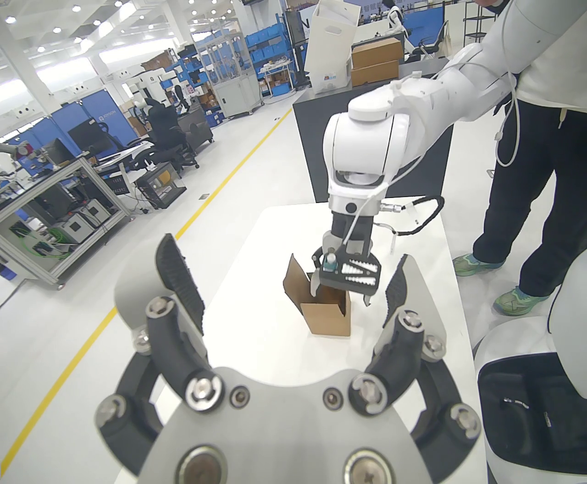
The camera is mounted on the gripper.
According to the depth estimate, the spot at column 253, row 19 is 17.7 feet from the camera.
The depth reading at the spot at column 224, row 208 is 7.8 feet.
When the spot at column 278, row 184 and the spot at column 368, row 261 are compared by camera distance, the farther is the spot at column 278, row 184.
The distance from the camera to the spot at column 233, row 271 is 2.2 feet.
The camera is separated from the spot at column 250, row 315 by 1.8 feet.
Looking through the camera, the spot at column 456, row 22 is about 12.9 feet away.
